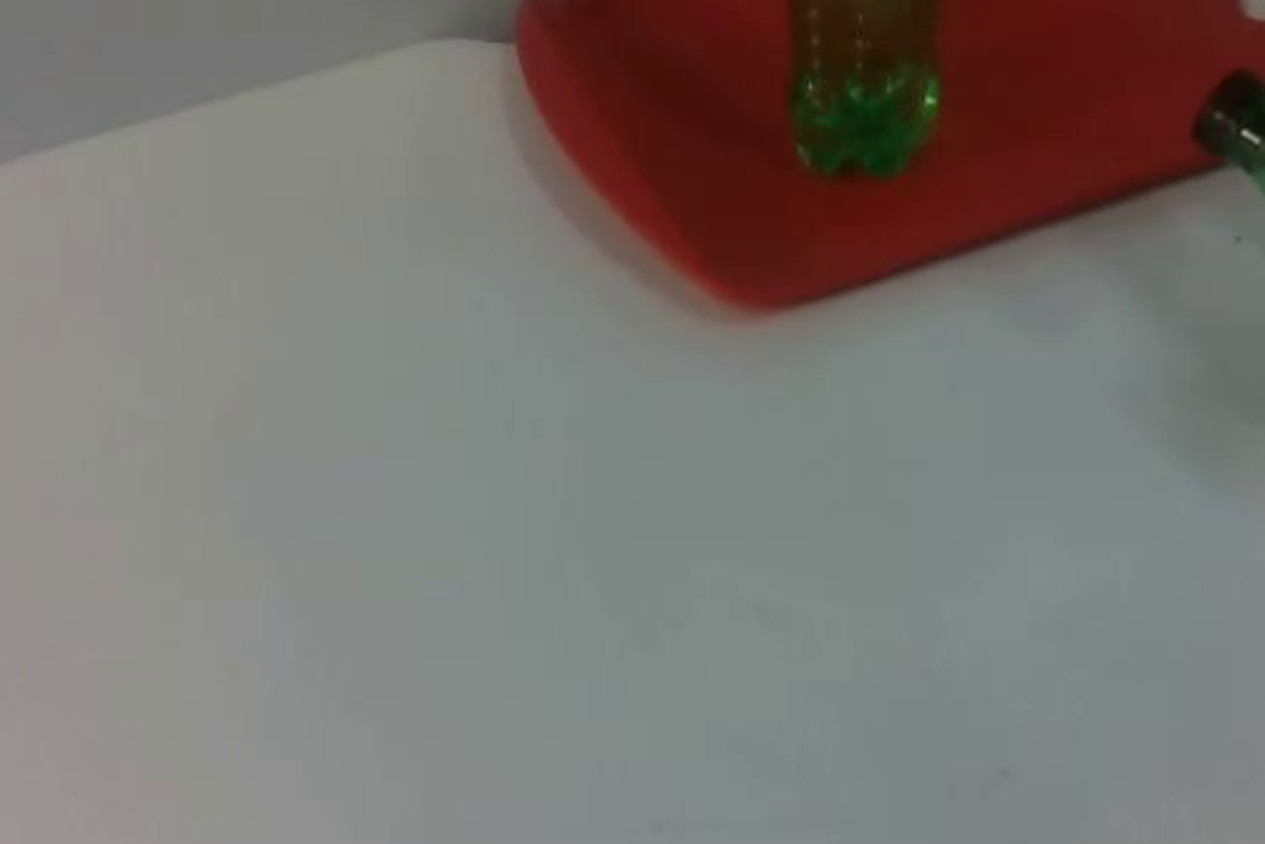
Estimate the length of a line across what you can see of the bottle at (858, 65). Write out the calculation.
Physical size ≈ 5.7 cm
Edge pixels: (795, 65), (936, 65)
Size in pixels = 936 - 795 = 141 px
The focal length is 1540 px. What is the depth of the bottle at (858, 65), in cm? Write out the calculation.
Depth = focal length · physical size / size in pixels = 1540 · 5.7 / 141 = 62.3 cm
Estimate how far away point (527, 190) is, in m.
0.66
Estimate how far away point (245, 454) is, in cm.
56.8
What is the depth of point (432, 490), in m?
0.55
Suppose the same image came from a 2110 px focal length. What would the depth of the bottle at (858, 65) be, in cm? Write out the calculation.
Depth = focal length · physical size / size in pixels = 2110 · 5.7 / 141 = 85.3 cm
